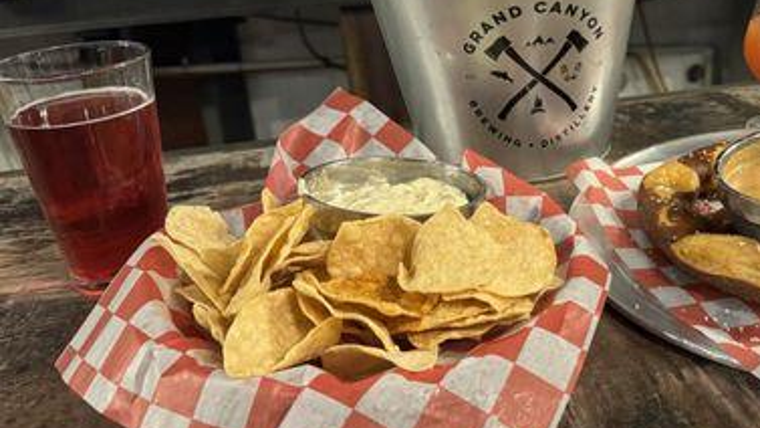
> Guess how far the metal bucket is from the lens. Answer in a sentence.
That's 30.7 inches.
